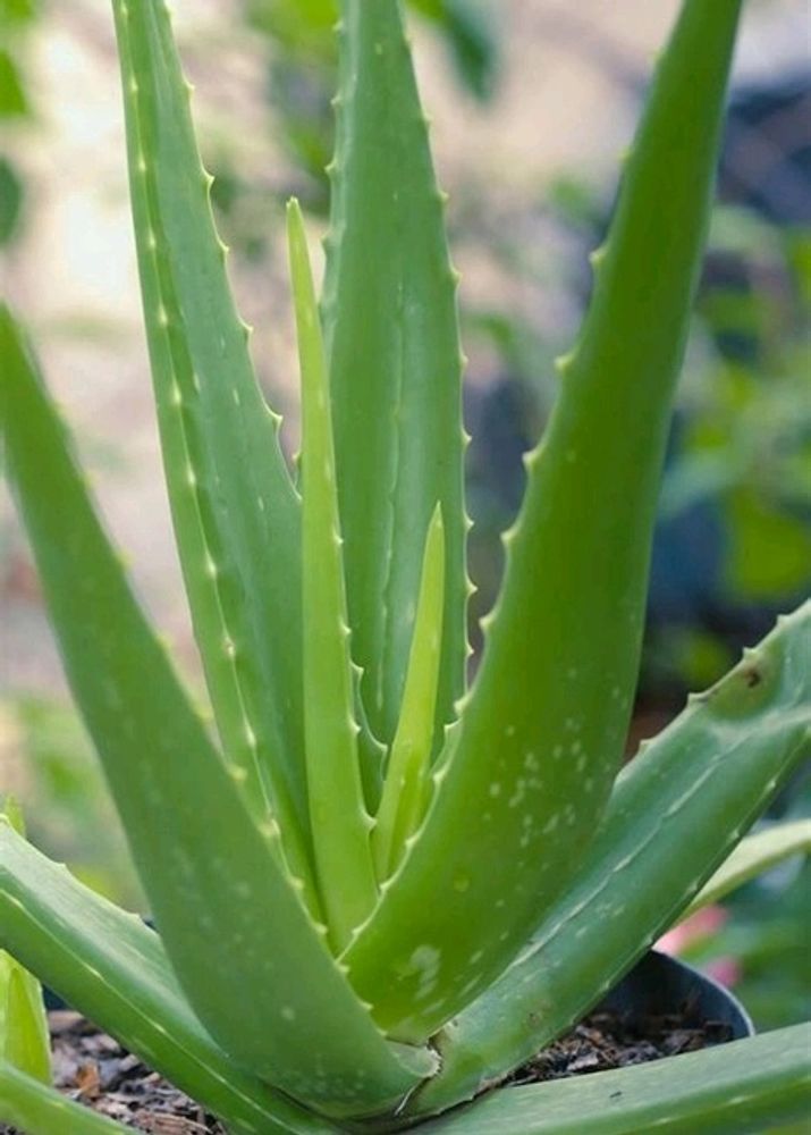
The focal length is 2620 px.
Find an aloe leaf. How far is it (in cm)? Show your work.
Position in the image: (327, 638)
Opposite edges: (293, 201), (344, 944)
Span in pixels = sqrt((344 - 293)^2 + (944 - 201)^2) = 745 px
True span: about 24.0 cm
Distance from the camera = focal length * true span / span in pixels = 2620 * 24.0 / 745 = 84.4 cm
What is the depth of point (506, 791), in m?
0.78
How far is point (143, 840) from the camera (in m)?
0.75
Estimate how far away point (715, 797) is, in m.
0.88
